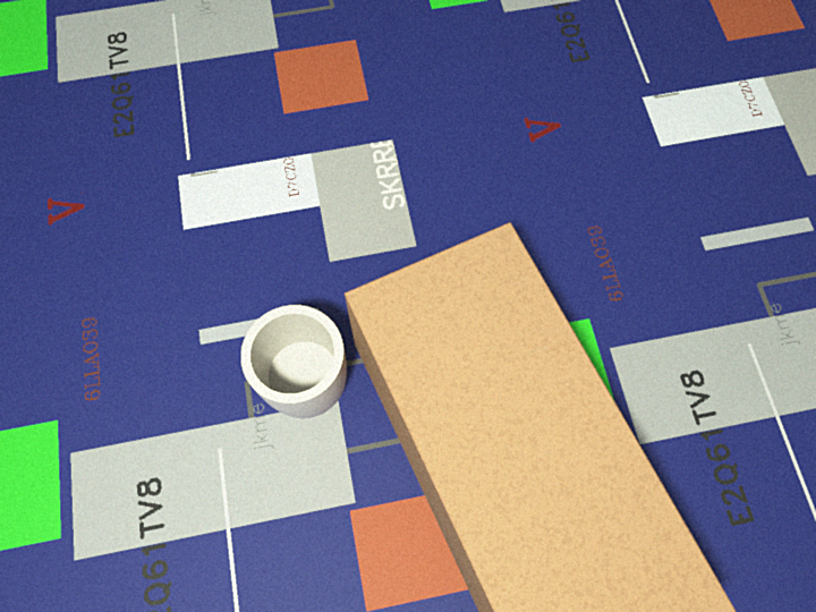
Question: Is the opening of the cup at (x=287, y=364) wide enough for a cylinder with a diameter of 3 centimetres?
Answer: Yes

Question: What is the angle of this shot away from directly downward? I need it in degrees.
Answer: Roughly 21 degrees

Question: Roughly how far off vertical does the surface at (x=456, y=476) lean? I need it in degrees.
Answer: Roughly 90 degrees

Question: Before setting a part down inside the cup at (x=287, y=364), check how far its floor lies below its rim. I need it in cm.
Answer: Roughly 5 centimetres

